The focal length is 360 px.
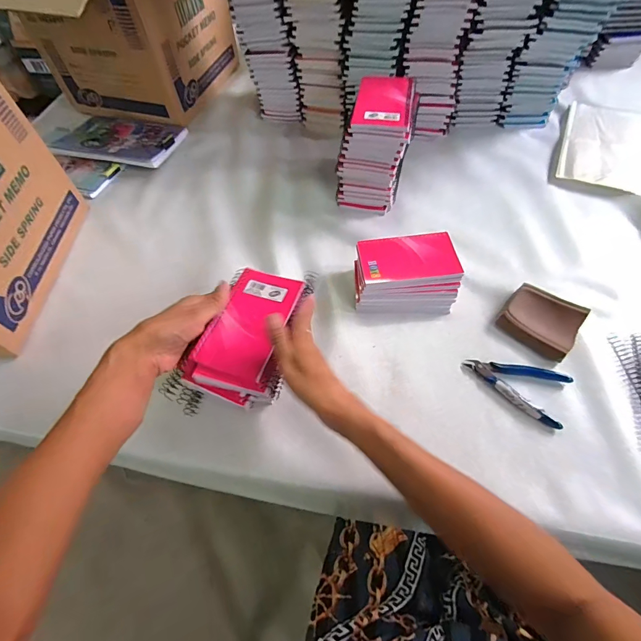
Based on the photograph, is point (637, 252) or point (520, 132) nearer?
point (637, 252)

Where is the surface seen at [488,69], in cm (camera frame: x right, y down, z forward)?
(30.8, -46.1, 66.4)

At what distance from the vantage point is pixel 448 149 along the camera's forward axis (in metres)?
0.71

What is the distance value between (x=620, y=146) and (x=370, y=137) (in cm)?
53.1

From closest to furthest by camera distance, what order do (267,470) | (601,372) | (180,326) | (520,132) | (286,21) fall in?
(180,326), (267,470), (601,372), (286,21), (520,132)

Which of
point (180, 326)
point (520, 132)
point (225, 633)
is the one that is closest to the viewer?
point (180, 326)

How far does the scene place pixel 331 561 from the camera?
496mm

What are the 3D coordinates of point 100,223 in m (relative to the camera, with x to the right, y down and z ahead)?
(-0.382, -0.169, 0.627)

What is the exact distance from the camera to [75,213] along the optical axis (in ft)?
2.10

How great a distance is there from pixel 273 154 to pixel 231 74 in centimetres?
38.7

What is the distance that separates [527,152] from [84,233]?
82.6cm

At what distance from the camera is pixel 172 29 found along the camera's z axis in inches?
27.59

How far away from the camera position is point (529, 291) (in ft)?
1.60

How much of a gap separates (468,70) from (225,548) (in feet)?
4.35

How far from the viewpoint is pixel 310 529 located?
1062 millimetres

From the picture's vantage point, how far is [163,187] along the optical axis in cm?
67.0

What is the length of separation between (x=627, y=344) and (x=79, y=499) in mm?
618

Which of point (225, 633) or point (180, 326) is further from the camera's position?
point (225, 633)

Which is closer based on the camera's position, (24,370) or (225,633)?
(24,370)

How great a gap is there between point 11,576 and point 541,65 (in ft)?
3.13

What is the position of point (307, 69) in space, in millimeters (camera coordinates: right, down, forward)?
(-25, -481, 693)

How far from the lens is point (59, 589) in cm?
96.2

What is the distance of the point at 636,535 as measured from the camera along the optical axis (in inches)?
13.94
